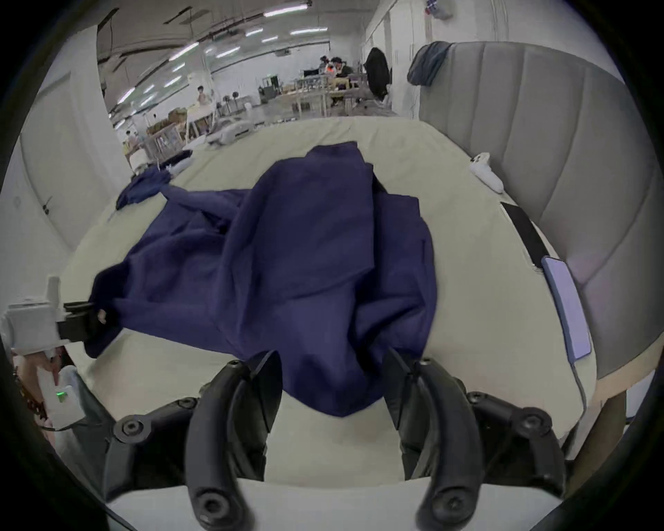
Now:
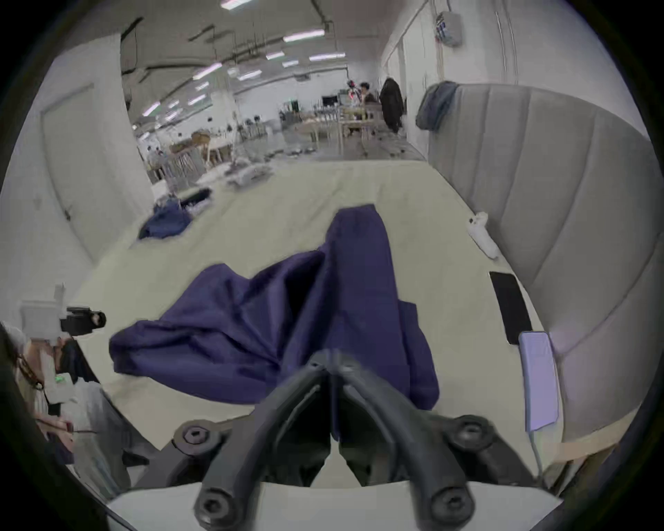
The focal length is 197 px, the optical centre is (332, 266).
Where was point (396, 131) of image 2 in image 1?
[381, 98]
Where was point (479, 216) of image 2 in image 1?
[480, 155]
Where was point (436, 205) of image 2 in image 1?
[434, 148]
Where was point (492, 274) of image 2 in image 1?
[503, 204]
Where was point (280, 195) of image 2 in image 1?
[267, 144]
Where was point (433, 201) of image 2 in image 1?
[430, 145]
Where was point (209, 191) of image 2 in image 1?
[189, 152]
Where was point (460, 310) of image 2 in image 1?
[480, 232]
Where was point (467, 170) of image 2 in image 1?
[463, 118]
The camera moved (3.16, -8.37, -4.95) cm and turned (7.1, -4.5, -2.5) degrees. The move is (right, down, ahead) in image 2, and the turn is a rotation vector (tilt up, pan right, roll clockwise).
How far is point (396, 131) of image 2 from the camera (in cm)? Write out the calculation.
Match in image 1: (381, 98)
Lens distortion: too large to triangulate
Depth by eye: about 218.9 cm
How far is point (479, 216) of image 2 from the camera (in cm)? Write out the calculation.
Match in image 1: (480, 155)
Lens distortion: too large to triangulate
Depth by eye: about 37.8 cm
